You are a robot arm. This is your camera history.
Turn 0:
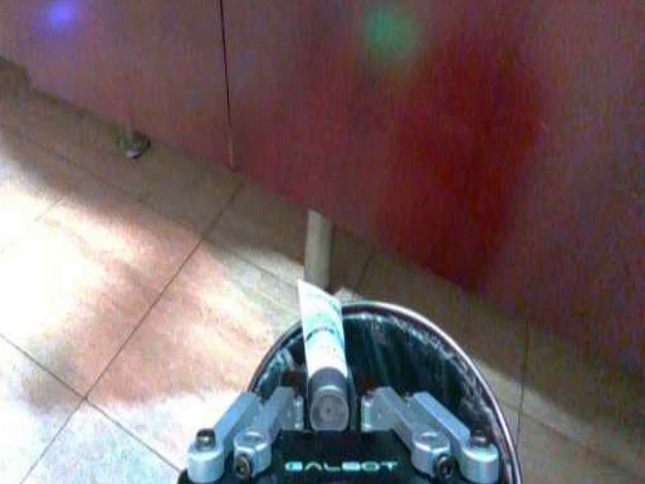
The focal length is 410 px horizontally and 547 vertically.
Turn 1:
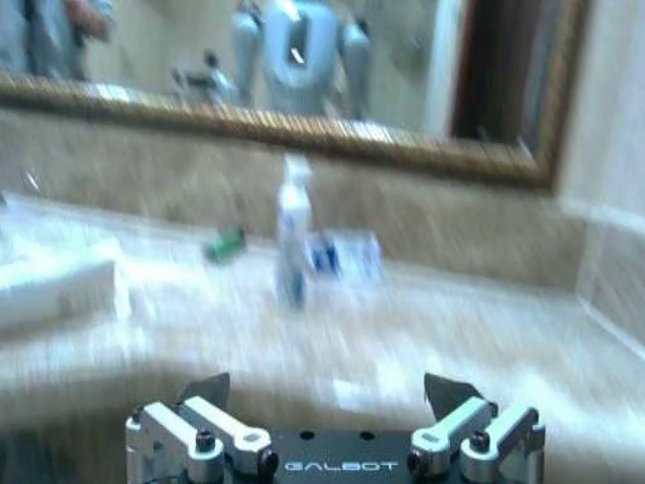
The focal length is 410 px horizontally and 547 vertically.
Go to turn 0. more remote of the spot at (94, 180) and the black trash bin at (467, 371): the spot at (94, 180)
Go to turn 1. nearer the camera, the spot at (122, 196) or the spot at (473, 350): the spot at (473, 350)
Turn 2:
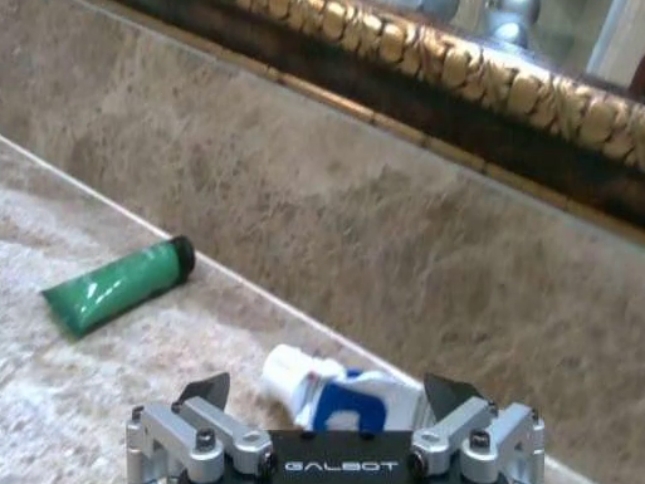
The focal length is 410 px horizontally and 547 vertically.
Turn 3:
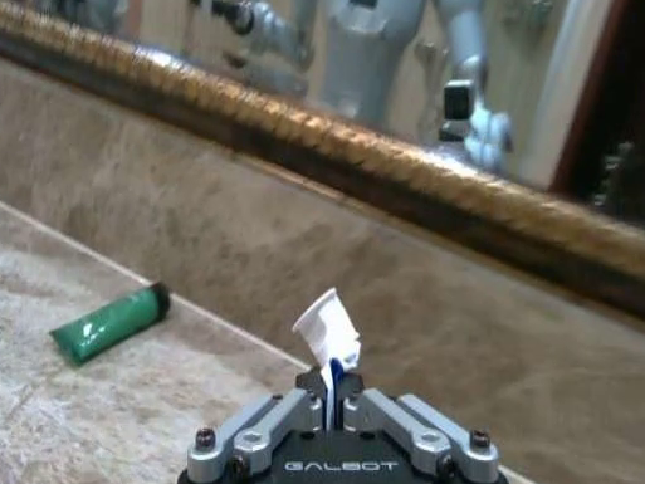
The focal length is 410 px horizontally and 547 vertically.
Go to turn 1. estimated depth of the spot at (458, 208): 28.2 in
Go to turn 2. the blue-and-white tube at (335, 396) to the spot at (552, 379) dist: 6.1 in
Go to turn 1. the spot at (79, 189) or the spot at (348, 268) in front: the spot at (348, 268)
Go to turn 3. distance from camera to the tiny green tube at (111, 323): 13.4 in
